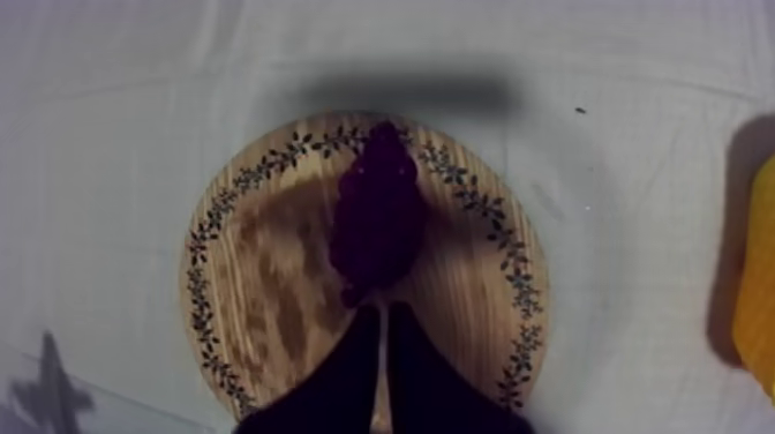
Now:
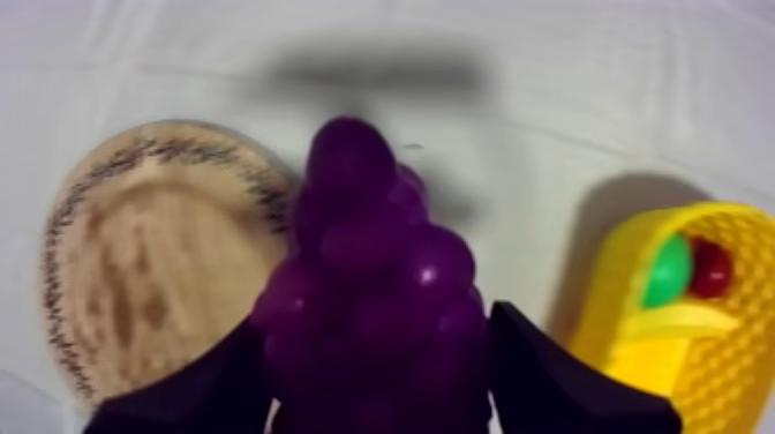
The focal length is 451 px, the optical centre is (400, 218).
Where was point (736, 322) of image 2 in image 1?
out of view
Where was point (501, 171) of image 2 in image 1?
[661, 124]
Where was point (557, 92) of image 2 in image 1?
[693, 47]
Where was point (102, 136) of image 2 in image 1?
[246, 139]
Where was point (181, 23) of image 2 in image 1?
[320, 15]
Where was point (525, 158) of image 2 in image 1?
[679, 110]
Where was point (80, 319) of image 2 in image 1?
[238, 335]
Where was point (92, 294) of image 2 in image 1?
[253, 307]
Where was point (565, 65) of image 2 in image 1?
[694, 20]
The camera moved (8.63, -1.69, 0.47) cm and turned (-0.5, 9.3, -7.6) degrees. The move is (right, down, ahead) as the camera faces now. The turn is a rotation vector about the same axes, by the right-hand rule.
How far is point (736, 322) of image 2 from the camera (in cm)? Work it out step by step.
Match in image 1: out of view, so can't triangulate
Estimated depth: about 29.8 cm
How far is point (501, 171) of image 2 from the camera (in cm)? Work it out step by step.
Match in image 1: (661, 124)
Lens distortion: too large to triangulate
Estimated depth: about 32.8 cm
